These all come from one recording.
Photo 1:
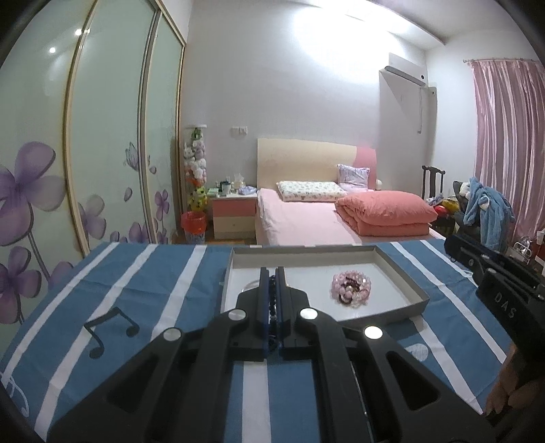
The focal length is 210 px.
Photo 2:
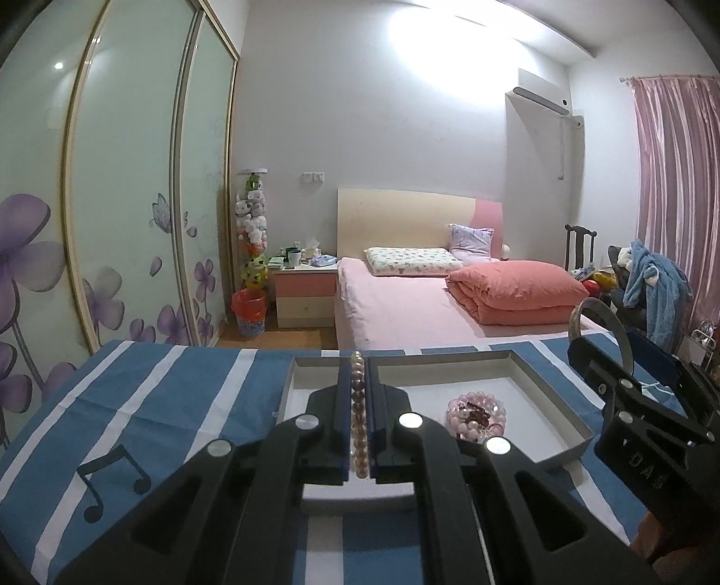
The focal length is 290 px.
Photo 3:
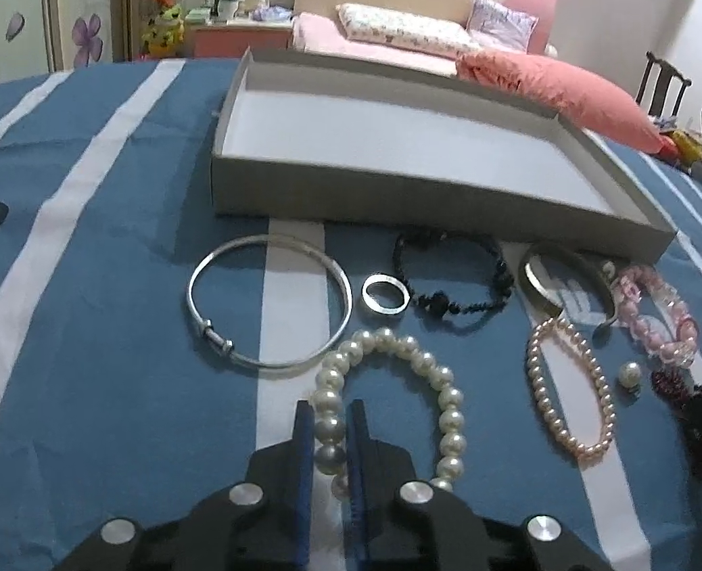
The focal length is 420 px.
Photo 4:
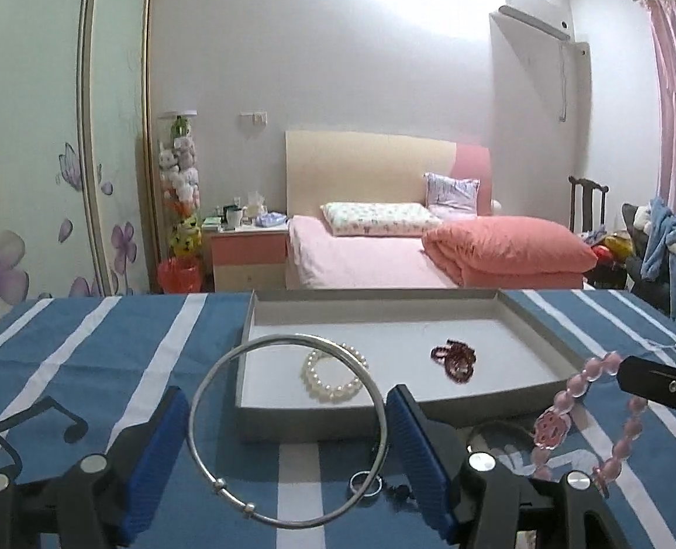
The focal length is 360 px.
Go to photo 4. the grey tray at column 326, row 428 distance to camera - 0.23 metres
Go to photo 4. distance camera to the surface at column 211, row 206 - 2.22 metres
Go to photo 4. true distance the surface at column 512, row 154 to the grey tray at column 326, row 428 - 2.89 metres
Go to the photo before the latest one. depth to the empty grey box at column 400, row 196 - 0.20 metres
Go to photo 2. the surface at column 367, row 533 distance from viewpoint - 0.17 metres
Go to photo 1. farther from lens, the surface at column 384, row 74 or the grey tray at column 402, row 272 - the surface at column 384, row 74
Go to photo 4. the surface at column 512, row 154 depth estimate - 2.52 metres
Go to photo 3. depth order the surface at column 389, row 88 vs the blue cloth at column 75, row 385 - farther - the surface at column 389, row 88
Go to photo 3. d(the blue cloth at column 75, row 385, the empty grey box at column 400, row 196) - 0.17 metres
